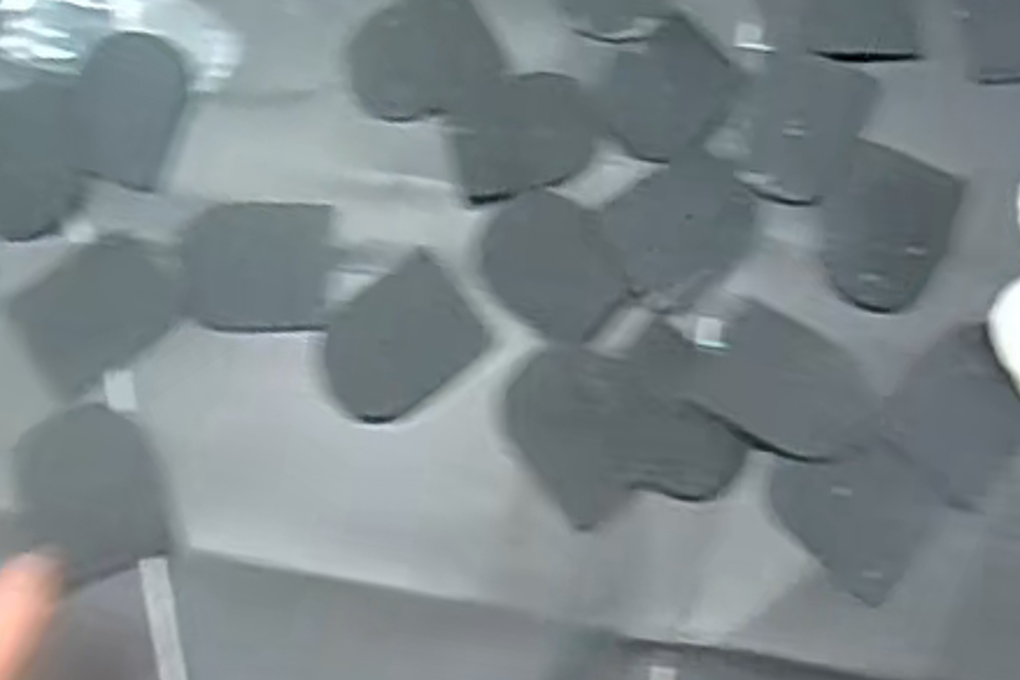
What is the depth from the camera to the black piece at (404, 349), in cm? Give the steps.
Edge pixels: (332, 396), (462, 292)
True span across the view: about 3.5 cm
Apparent span = sqrt((462 - 332)^2 + (396 - 292)^2) = 166 px
Focal length: about 1310 px
Depth = focal length * true span / apparent span = 1310 * 3.5 / 166 = 27.6 cm
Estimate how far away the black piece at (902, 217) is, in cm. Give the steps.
Edge pixels: (916, 158), (851, 304)
True span across the view: about 3.5 cm
Apparent span = sqrt((916 - 851)^2 + (304 - 158)^2) = 160 px
Depth = focal length * true span / apparent span = 1310 * 3.5 / 160 = 28.7 cm
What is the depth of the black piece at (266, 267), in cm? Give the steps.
Edge pixels: (178, 257), (335, 257)
True span across the view: about 3.4 cm
Apparent span = 335 - 178 = 157 px
Depth = focal length * true span / apparent span = 1310 * 3.4 / 157 = 28.4 cm
